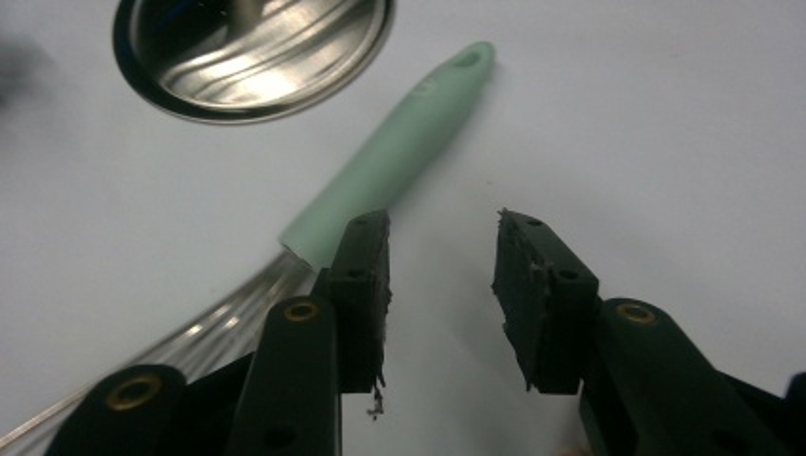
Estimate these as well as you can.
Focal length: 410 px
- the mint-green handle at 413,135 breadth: 2.4 cm.
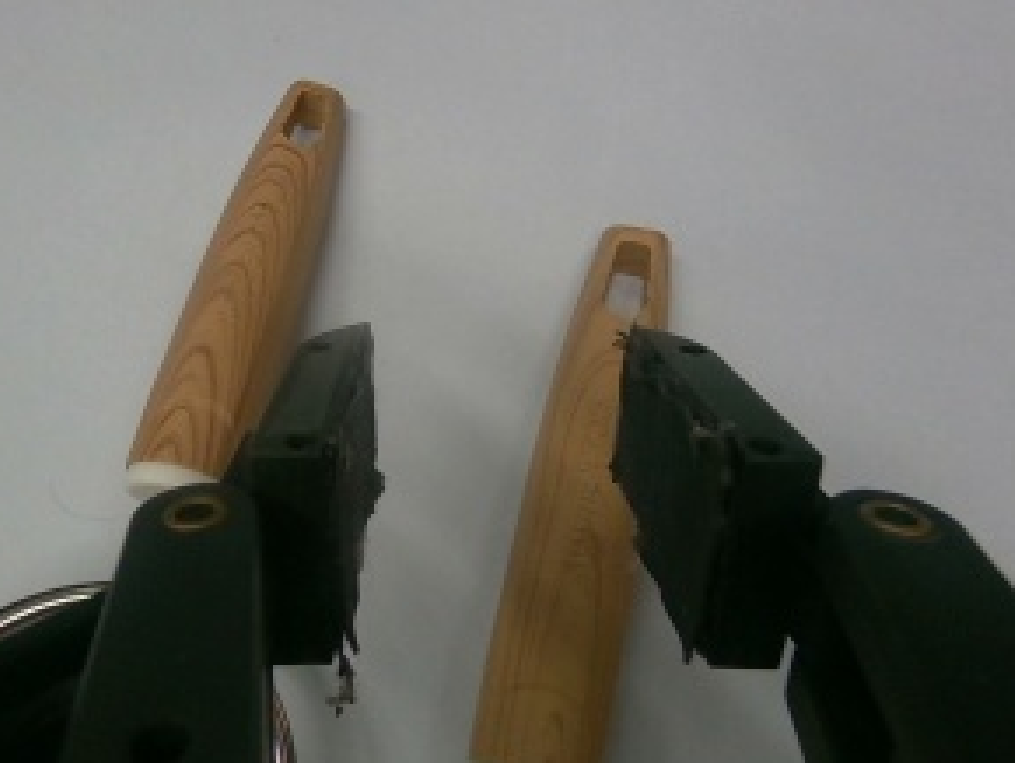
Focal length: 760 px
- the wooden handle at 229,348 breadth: 2.4 cm.
